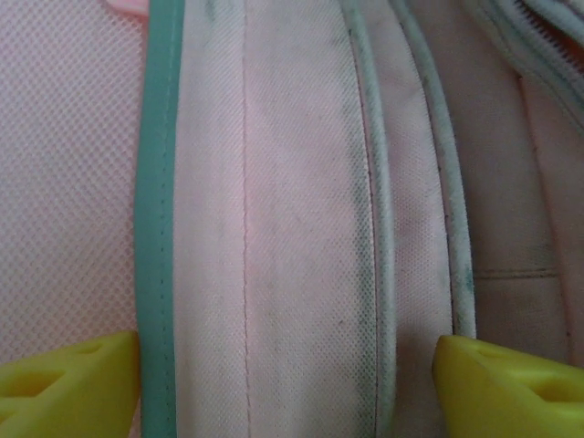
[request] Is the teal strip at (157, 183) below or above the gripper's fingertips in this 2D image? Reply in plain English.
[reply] The teal strip at (157, 183) appears above the gripper's fingertips in the 2D image.
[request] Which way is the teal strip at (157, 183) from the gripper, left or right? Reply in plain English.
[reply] From the hand's current position, the teal strip at (157, 183) is to the left.
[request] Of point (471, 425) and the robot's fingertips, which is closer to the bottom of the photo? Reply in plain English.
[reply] Point (471, 425) is nearer the bottom of the photo than the robot's fingertips.
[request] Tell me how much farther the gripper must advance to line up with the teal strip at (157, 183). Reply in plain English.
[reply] Looking down the gripper's axis, the fingertips are behind the teal strip at (157, 183) by 0.015 m.
